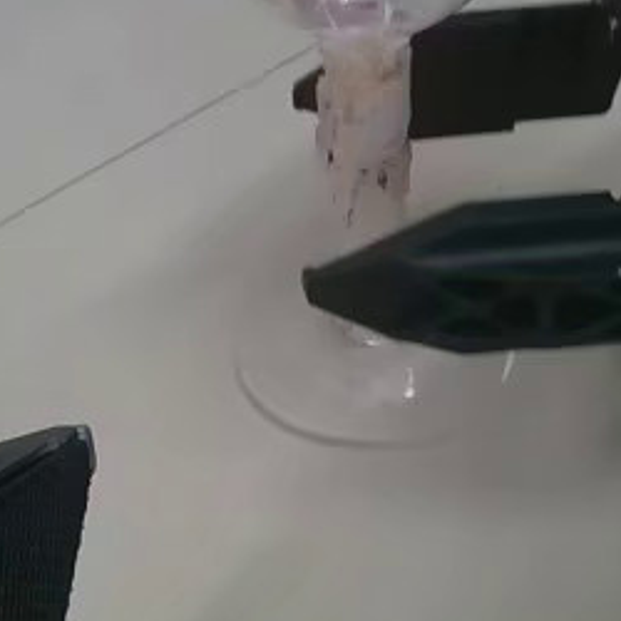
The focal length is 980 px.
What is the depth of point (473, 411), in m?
0.22
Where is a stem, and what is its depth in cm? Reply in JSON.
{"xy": [361, 132], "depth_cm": 18.7}
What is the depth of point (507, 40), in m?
0.21
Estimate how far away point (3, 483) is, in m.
0.08
